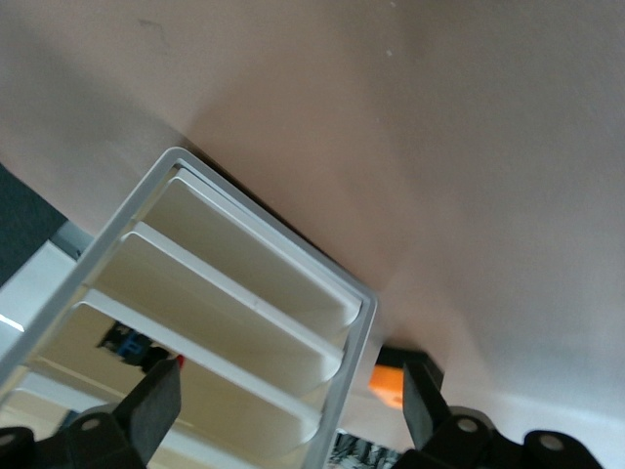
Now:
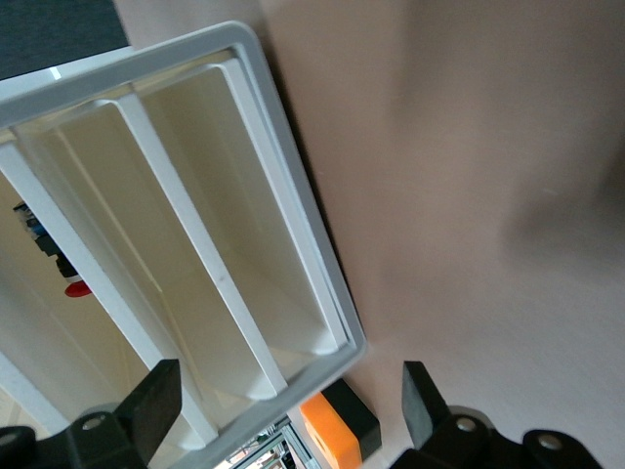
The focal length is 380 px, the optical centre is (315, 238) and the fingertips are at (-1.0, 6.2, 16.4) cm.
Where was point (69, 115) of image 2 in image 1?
[110, 255]
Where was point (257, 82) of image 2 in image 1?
[201, 173]
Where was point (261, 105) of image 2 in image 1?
[211, 184]
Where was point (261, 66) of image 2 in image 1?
[199, 163]
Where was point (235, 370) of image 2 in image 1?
[305, 372]
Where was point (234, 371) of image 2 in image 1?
[305, 373]
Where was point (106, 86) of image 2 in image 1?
[121, 228]
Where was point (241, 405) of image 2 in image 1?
[324, 389]
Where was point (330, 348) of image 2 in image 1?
[355, 314]
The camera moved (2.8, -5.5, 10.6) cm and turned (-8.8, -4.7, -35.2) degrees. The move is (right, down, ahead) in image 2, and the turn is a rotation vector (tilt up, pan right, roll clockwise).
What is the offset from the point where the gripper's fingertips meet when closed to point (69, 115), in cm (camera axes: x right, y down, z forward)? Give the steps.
Same point in image 1: (110, 255)
Lens distortion: small
Corrected for the turn = (110, 255) rotated by (8.8, 4.7, 35.2) degrees = (186, 89)
Shift in x = 186 - 69 = 117 px
Pixels from centre = 186 - 315 = -129 px
Depth = (focal length * move right - pixels from centre * move ahead) / shift = (380 * 2.8 - (-129) * 10.6) / 117 = (1064 - (-1367.4)) / 117 = 2431.4 / 117 = 20.8 cm
Right of the camera: about -13.6 cm
Down from the camera: about -6.8 cm
Offset = (right, down, depth) - fingertips = (-13.6, -6.8, 20.8) - (-1.0, 6.2, 16.4) = (-12.6, -13.0, 4.4) cm
Would the fingertips close on that exact spot? no
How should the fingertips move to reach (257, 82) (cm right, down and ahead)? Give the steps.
Same point in image 1: (201, 173)
Lens distortion: small
Corrected for the turn = (201, 173) rotated by (8.8, 4.7, 35.2) degrees = (305, 69)
Shift in x = 305 - 257 = 48 px
Pixels from centre = 305 - 315 = -10 px
Depth = (focal length * move right - pixels from centre * move ahead) / shift = (380 * 2.8 - (-10) * 10.6) / 48 = (1064 - (-106)) / 48 = 1170 / 48 = 24.4 cm
Right of the camera = (x - centre x) * depth / focal length = (257 - 315) * 24.4 / 380 = -3.7 cm
Down from the camera = (y - centre y) * depth / focal length = (82 - 238) * 24.4 / 380 = -10.0 cm
Offset = (right, down, depth) - fingertips = (-3.7, -10.0, 24.4) - (-1.0, 6.2, 16.4) = (-2.7, -16.2, 8.0) cm
Would the fingertips close on that exact spot? no
